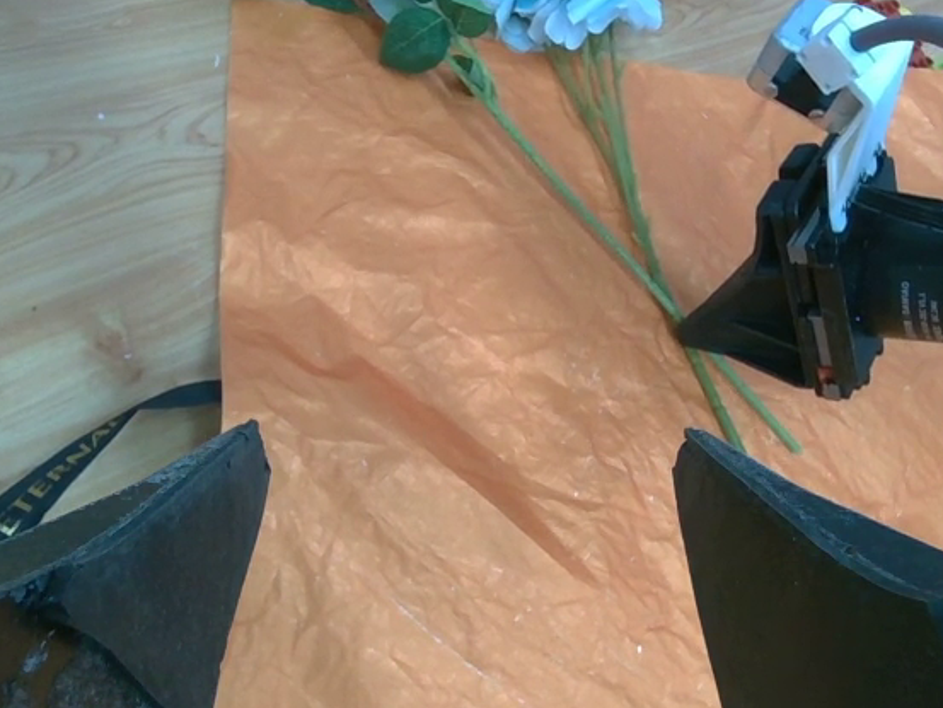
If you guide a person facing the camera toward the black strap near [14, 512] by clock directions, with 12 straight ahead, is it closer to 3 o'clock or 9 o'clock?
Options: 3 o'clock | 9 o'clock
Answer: 3 o'clock
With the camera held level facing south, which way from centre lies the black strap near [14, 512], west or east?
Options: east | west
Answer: east
